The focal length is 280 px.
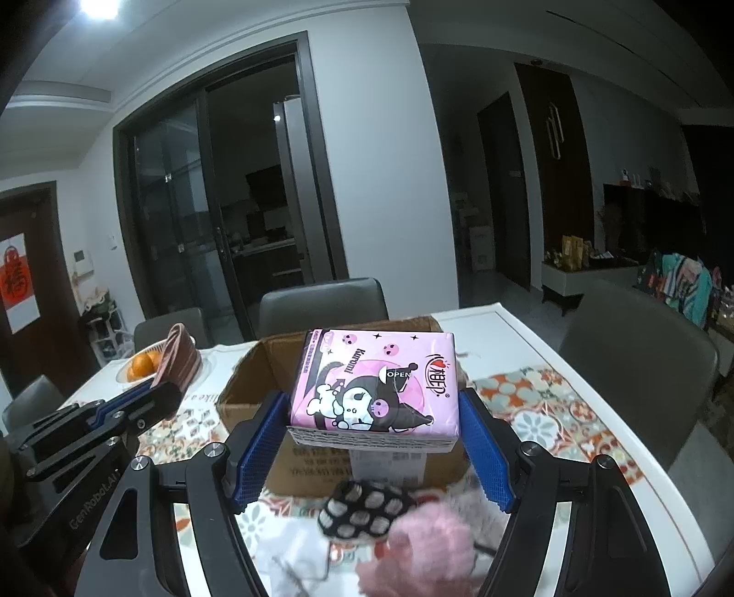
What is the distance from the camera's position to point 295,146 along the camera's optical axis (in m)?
1.395

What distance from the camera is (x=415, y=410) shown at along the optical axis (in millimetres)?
100

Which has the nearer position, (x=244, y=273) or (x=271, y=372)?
(x=271, y=372)

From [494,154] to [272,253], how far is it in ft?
9.700

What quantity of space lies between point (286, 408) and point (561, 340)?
209.9 centimetres

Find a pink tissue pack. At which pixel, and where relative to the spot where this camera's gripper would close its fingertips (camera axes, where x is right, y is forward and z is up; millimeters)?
[376, 385], offset (1, -22, 10)

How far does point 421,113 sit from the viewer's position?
1.167 metres

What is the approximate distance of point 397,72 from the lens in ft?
3.516

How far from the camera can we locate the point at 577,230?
2034mm

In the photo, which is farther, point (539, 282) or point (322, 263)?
point (539, 282)

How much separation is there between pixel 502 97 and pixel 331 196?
2281mm

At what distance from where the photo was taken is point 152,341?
76.2cm

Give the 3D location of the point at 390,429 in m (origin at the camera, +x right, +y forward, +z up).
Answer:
(0.007, 0.097, -0.041)

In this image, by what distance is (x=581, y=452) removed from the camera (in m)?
0.248

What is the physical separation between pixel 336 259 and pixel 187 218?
3.427 ft

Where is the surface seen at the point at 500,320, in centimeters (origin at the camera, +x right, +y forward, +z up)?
(30.4, 61.8, -0.9)

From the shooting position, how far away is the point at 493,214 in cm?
316.0

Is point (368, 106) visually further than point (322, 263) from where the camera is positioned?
No
